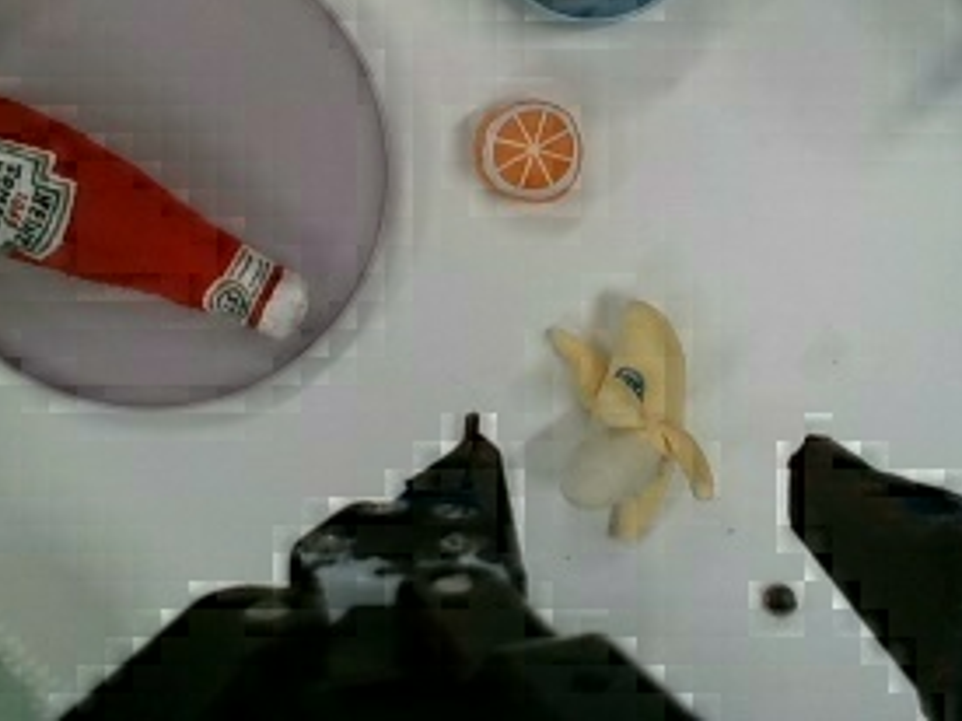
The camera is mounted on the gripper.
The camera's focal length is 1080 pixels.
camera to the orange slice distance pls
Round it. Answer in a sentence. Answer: In camera coordinates, the orange slice has a depth of 0.56 m.
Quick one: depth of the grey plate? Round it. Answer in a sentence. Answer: From the viewpoint of this photo, the grey plate is 0.57 m away.
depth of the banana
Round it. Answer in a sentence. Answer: In this image, the depth of the banana is roughly 0.54 m.
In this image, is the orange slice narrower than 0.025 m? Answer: no
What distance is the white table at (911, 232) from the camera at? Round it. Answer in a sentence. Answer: The distance between the lens and the white table is 0.56 m.
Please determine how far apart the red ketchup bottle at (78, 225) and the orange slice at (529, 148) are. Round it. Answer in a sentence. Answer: In the real scene, the red ketchup bottle and the orange slice are separated by 0.23 m, point to point.
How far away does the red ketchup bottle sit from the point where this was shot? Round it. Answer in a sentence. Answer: The distance from the camera to the red ketchup bottle comes out to 0.51 m.
